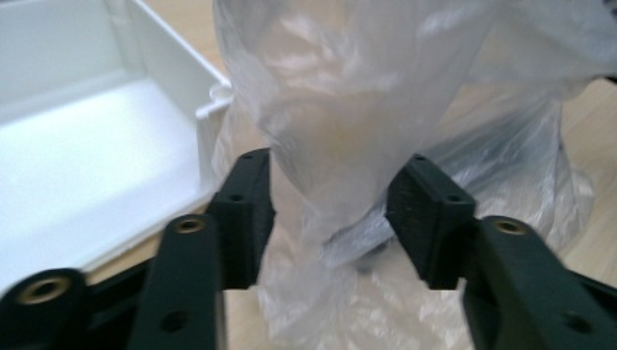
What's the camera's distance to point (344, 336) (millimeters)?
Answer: 202 millimeters
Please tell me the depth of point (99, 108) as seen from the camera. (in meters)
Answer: 0.293 meters
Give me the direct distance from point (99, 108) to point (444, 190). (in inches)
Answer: 12.6 inches
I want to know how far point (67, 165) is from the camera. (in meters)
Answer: 0.253 meters
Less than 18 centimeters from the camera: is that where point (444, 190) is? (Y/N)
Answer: Y
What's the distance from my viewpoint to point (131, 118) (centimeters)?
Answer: 29.1 centimeters
